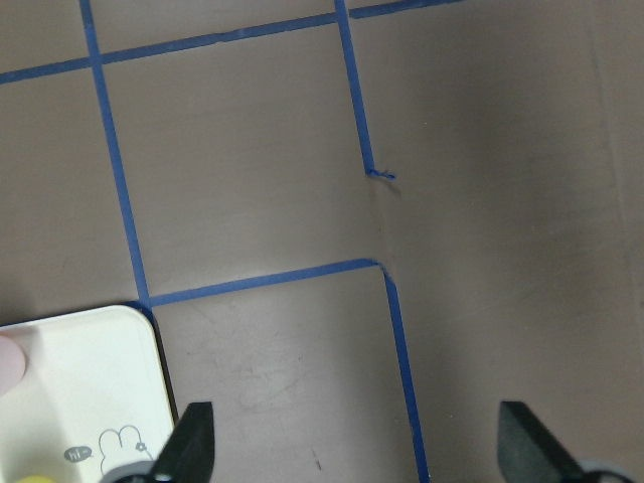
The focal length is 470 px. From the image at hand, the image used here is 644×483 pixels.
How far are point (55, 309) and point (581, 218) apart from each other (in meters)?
0.52

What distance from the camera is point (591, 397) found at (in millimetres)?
465

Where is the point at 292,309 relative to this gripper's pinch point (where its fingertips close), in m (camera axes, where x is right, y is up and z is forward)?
(-0.044, -0.007, 0.297)

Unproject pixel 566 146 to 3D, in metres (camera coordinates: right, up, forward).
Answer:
(0.235, 0.095, 0.453)

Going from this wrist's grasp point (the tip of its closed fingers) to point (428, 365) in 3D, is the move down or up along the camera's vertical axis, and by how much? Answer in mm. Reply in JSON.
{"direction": "down", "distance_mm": 63}

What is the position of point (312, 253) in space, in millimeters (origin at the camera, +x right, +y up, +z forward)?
(-12, -9, 455)

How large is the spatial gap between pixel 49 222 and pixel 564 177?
19.71 inches

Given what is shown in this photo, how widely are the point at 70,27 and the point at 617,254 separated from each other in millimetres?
573

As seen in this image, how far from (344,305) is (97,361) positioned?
24.8 cm

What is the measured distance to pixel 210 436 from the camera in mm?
143

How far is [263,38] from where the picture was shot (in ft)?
1.46

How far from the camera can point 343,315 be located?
1.502ft

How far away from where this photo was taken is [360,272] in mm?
456

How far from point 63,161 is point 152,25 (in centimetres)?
15.5

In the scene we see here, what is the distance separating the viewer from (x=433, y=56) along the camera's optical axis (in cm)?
44.8

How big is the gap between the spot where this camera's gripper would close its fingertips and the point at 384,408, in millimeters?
324

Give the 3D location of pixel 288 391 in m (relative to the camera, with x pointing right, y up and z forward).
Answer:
(-0.036, -0.147, 0.461)

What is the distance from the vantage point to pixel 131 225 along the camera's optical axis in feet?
1.48

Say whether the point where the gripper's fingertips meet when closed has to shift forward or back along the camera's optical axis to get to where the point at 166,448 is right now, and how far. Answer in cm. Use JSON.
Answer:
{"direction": "back", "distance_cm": 4.3}

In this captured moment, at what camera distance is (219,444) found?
1.520ft

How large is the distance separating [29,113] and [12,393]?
27.4 centimetres

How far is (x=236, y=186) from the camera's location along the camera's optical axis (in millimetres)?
451
